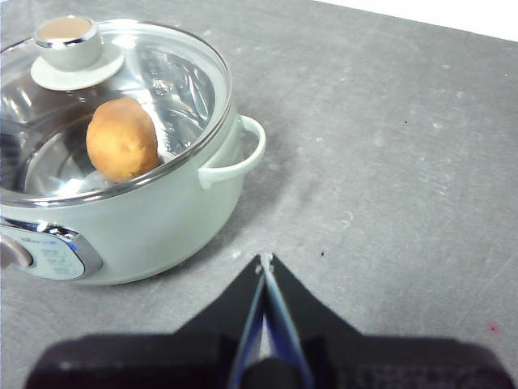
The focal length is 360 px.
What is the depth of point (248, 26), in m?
0.658
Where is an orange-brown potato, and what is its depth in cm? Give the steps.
Pixel: (122, 140)
Edges: (87, 148), (155, 131)
Size in pixels = √((155 − 87)² + (148 − 131)²) = 70 px
Real size ≈ 6.1 cm
Depth = focal length × real size ÷ size in pixels = 360 × 6.1 ÷ 70 = 31.4 cm
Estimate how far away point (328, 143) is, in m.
0.464
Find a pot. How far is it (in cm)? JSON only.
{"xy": [154, 220], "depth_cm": 27.7}
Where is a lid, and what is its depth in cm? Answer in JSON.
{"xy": [122, 90], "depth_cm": 38.7}
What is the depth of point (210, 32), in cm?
64.7
